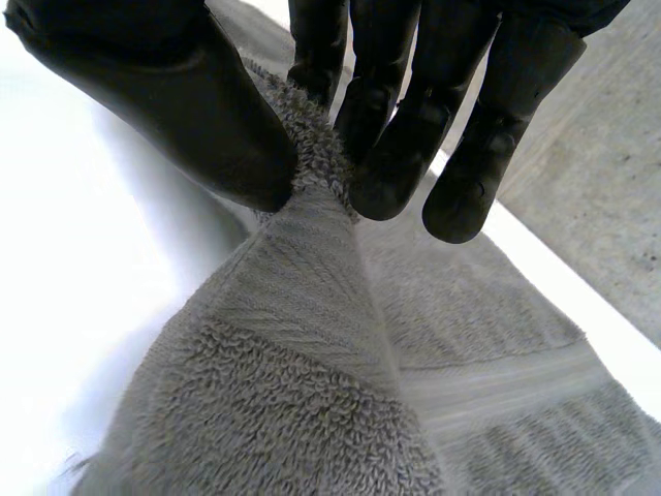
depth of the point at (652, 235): 51.4cm
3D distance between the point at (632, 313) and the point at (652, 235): 10.5cm
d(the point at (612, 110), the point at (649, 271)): 21.9cm
